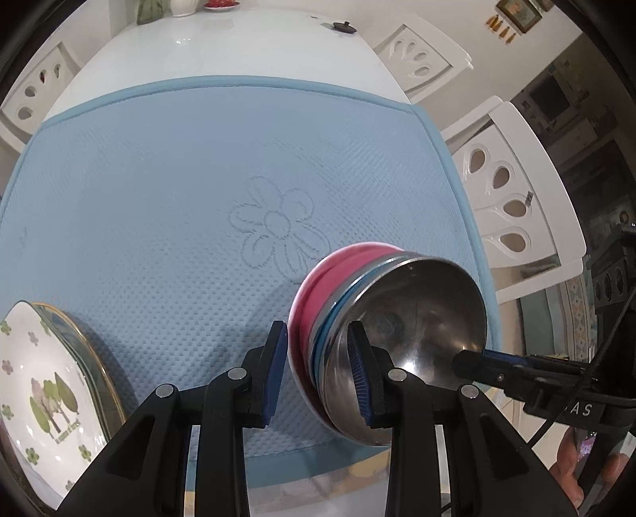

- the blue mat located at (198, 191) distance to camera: 20.9 cm
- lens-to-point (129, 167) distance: 19.1 cm
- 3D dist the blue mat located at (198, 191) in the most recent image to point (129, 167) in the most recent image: 9.7 cm
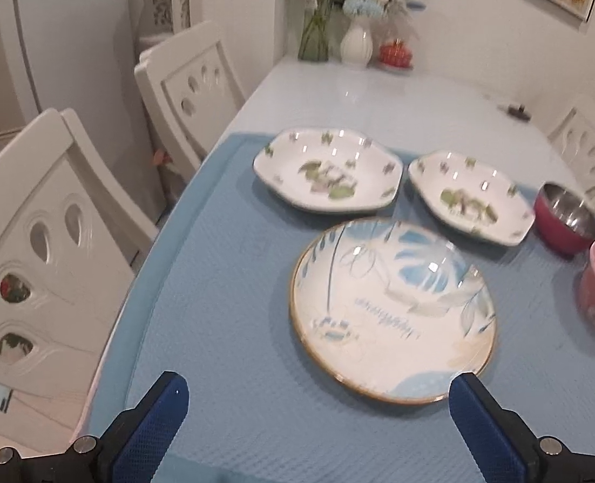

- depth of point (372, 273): 32.5 cm
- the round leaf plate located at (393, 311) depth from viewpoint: 29.7 cm
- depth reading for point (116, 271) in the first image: 16.5 cm
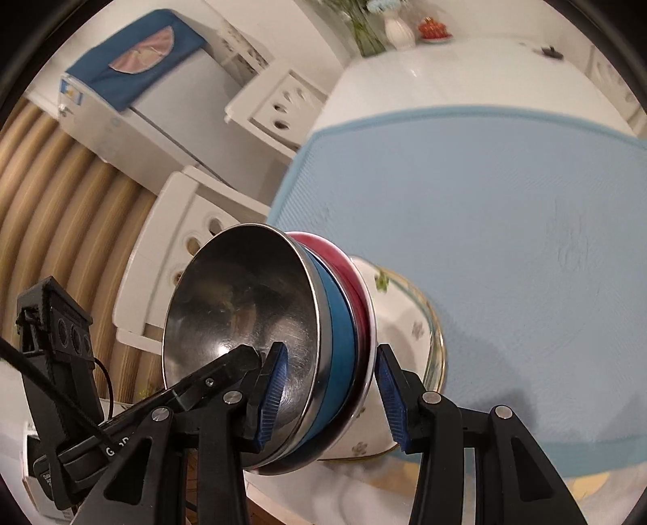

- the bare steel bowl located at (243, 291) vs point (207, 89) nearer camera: the bare steel bowl located at (243, 291)
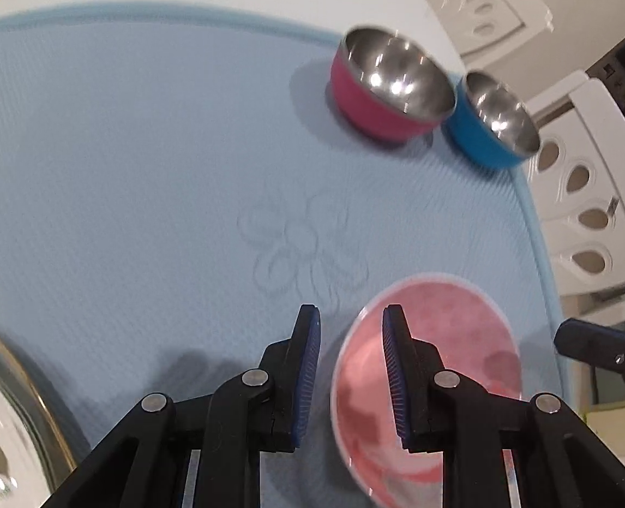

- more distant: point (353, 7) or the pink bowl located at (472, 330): point (353, 7)
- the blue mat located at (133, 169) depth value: 20.5 cm
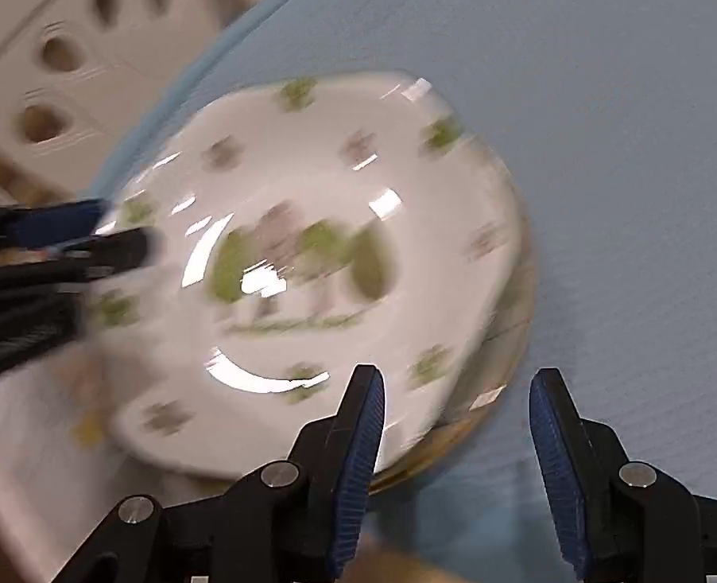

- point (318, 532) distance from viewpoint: 7.1 cm
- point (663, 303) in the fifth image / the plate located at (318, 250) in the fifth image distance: 15.7 cm
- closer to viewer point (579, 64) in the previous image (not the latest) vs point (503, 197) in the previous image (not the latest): point (503, 197) in the previous image (not the latest)
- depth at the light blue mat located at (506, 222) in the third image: 19.8 cm
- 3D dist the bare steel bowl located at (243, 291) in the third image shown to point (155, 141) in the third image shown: 89.4 cm
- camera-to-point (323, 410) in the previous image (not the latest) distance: 19.8 cm
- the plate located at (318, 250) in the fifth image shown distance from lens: 21.7 cm
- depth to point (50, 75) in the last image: 33.0 cm
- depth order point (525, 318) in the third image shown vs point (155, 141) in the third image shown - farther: point (155, 141) in the third image shown
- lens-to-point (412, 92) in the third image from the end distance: 36.6 cm
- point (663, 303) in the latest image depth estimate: 18.5 cm
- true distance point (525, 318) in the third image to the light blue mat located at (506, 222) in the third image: 10.0 cm
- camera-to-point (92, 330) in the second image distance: 33.1 cm
